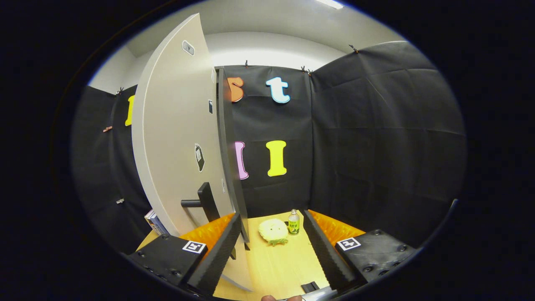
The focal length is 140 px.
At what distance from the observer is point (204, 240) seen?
0.078 meters

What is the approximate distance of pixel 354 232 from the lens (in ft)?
0.257
